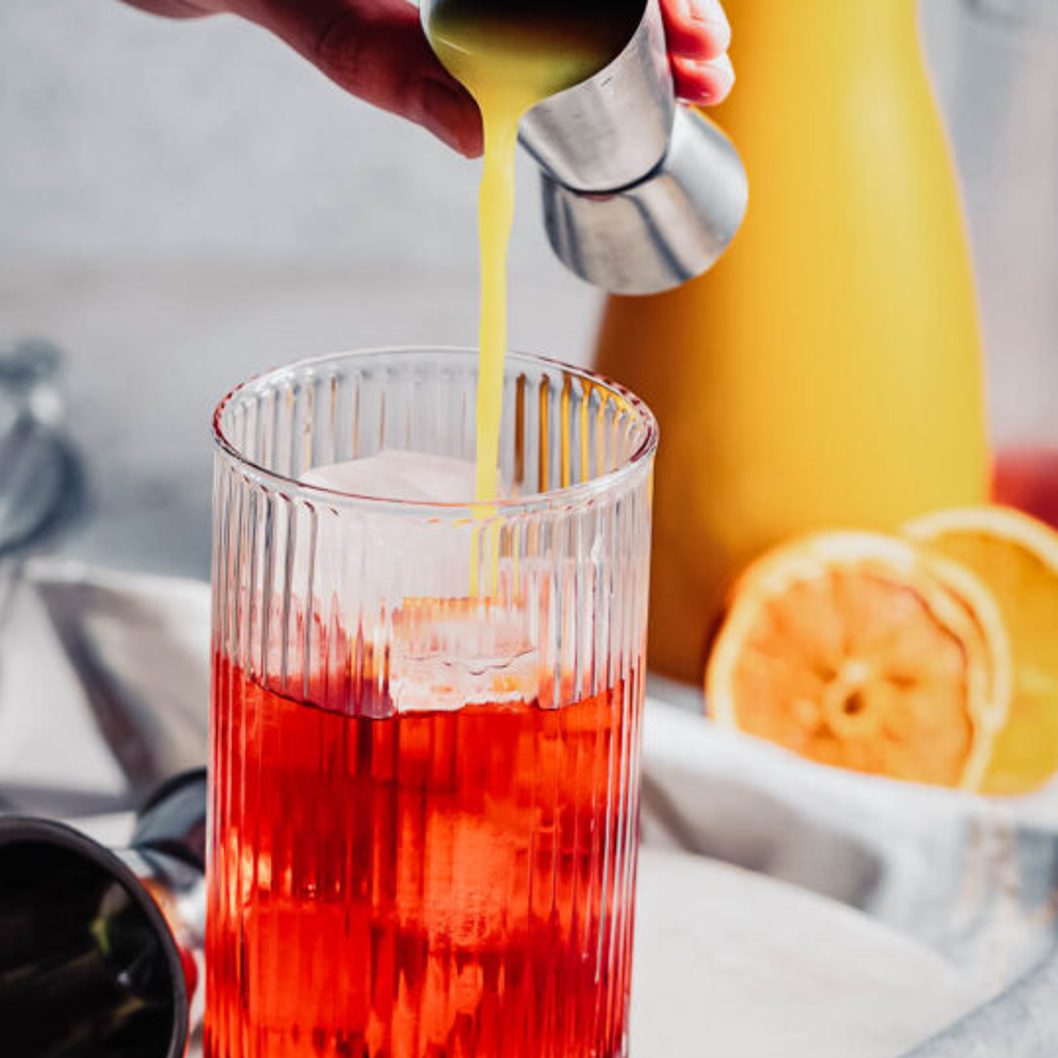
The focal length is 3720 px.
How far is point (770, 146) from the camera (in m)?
0.816
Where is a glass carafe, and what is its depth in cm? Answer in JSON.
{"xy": [815, 148], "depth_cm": 81.6}
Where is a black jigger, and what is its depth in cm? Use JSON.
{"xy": [59, 960], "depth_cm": 66.8}
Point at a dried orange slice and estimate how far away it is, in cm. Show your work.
Location: (862, 656)
Opposite edges: (725, 617), (1005, 701)
Size in the image = sqrt((1005 - 725)**2 + (701 - 617)**2) = 292 px
Physical size ~ 6.3 cm
Depth = focal length * physical size / size in the image = 3720 * 6.3 / 292 = 80.3 cm
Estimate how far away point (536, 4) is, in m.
0.586
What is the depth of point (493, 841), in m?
0.607
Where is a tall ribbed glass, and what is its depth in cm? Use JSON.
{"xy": [424, 786], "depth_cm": 60.2}
